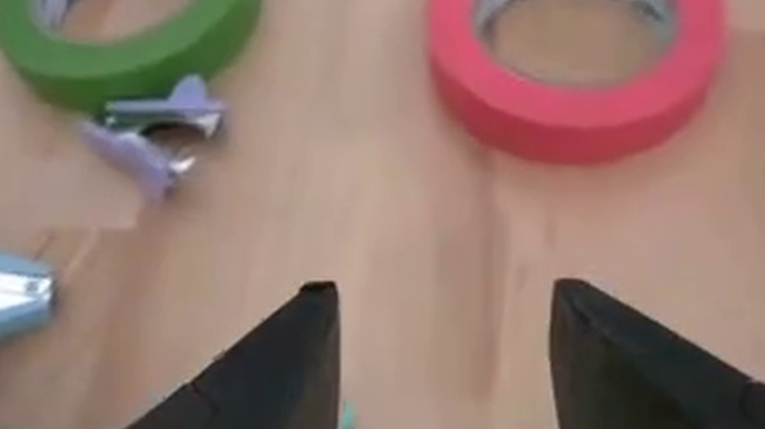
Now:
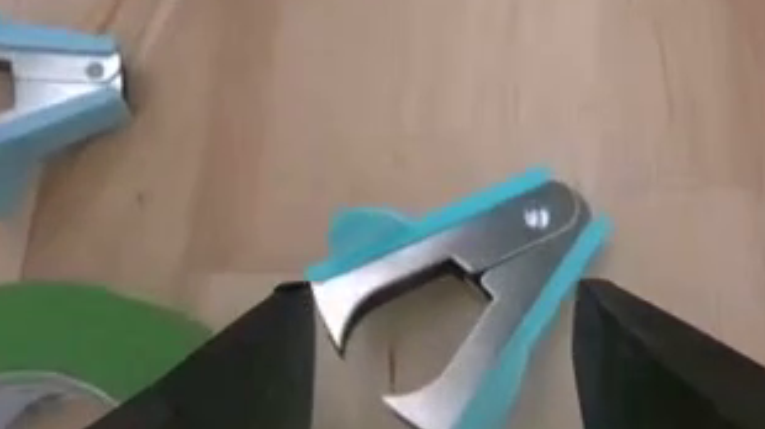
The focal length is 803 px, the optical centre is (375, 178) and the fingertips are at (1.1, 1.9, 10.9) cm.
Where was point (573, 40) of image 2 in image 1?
[347, 295]
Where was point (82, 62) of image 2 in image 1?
[24, 280]
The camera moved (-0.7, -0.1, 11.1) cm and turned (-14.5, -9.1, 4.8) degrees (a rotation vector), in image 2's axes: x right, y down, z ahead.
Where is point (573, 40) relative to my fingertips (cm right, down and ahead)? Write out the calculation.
Same point in image 1: (347, 295)
Lens distortion: small
With the camera's turn undone = (347, 295) rotated by (14.5, 9.1, -4.8) degrees = (477, 87)
Shift in x = 477 - 573 = -96 px
Pixels from centre = 477 - 375 = 102 px
Depth = (focal length * move right - pixels from centre * move ahead) / shift = (803 * (-0.7) - 102 * 11.1) / (-96) = (-562.1 - 1132.2) / (-96) = -1694.3 / (-96) = 17.6 cm
Right of the camera = (x - centre x) * depth / focal length = (573 - 375) * 17.6 / 803 = 4.3 cm
Down from the camera = (y - centre y) * depth / focal length = (40 - 178) * 17.6 / 803 = -3.0 cm
Offset = (right, down, depth) - fingertips = (4.3, -3.0, 17.6) - (1.1, 1.9, 10.9) = (3.2, -4.9, 6.7) cm
Between the fingers? no
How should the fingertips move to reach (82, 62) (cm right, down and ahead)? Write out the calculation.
Same point in image 1: (24, 280)
Lens distortion: small
With the camera's turn undone = (24, 280) rotated by (14.5, 9.1, -4.8) degrees = (169, 98)
Shift in x = 169 - 82 = 87 px
Pixels from centre = 169 - 375 = -206 px
Depth = (focal length * move right - pixels from centre * move ahead) / shift = (803 * (-0.7) - (-206) * 11.1) / 87 = (-562.1 - (-2286.6)) / 87 = 1724.5 / 87 = 19.8 cm
Right of the camera = (x - centre x) * depth / focal length = (82 - 375) * 19.8 / 803 = -7.2 cm
Down from the camera = (y - centre y) * depth / focal length = (62 - 178) * 19.8 / 803 = -2.9 cm
Offset = (right, down, depth) - fingertips = (-7.2, -2.9, 19.8) - (1.1, 1.9, 10.9) = (-8.3, -4.8, 8.9) cm
Between the fingers? no
